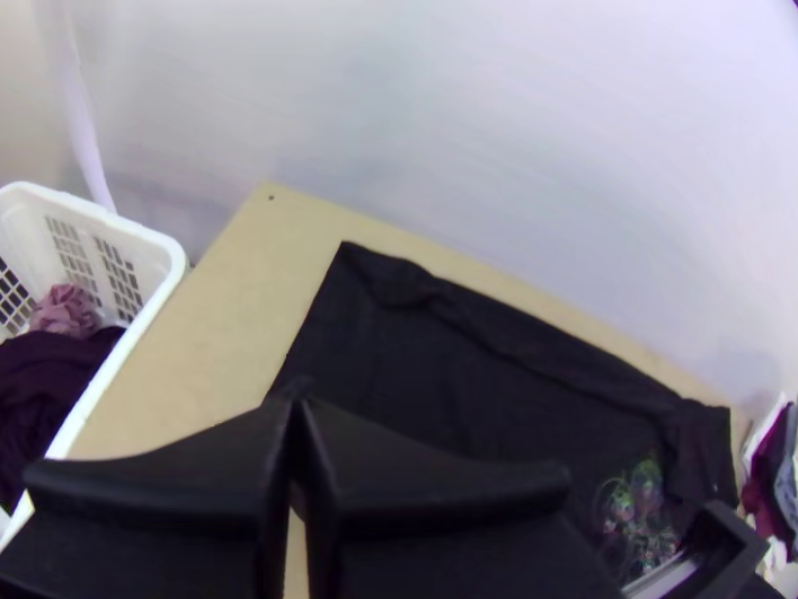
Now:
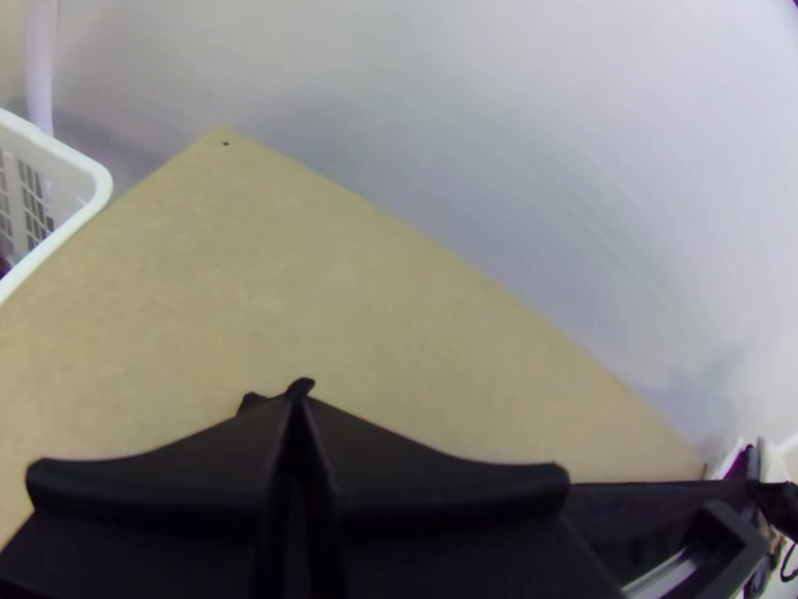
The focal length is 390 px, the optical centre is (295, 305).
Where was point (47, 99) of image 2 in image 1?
[98, 167]
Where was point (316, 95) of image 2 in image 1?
[340, 137]
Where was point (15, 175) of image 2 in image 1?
[92, 247]
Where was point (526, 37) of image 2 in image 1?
[514, 54]
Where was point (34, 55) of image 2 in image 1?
[76, 128]
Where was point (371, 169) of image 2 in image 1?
[401, 193]
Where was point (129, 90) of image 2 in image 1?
[174, 150]
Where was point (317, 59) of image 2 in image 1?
[333, 106]
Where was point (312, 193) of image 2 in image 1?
[351, 231]
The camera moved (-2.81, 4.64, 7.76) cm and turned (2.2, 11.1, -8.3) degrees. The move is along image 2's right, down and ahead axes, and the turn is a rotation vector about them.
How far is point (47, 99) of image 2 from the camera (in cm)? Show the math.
Same point in image 1: (98, 167)
Lens distortion: too large to triangulate
Depth ≈ 52.6 cm
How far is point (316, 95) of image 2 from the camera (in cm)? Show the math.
Same point in image 1: (340, 137)
Lens distortion: too large to triangulate
Depth ≈ 39.6 cm
